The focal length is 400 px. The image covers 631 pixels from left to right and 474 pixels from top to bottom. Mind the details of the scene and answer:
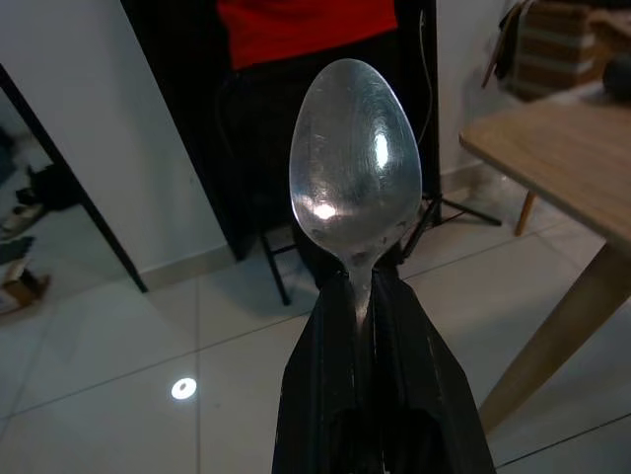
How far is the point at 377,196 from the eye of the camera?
114 mm

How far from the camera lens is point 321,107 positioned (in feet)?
0.409

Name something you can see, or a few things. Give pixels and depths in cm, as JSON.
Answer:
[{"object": "metal spoon", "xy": [355, 173], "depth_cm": 11.5}]

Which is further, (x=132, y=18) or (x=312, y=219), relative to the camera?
(x=132, y=18)

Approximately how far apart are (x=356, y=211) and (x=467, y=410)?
0.196ft

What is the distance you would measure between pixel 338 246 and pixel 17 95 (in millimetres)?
1166

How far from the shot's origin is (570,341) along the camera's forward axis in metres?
0.495

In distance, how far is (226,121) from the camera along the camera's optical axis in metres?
0.939

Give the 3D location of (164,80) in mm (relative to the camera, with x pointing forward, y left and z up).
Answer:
(1033, 388, 394)

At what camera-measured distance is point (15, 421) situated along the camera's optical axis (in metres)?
1.098

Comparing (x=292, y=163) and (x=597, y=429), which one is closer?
(x=292, y=163)

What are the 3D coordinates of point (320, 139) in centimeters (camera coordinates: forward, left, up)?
(12.1, -0.2, 2.8)

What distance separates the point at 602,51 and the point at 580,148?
2.117 feet

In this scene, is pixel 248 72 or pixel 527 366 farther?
pixel 248 72

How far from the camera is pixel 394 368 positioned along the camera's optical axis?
0.070 m

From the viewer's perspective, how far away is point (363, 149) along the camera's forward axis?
0.385 ft

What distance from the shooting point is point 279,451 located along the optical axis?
0.062 meters

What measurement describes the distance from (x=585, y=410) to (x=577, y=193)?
2.317 ft
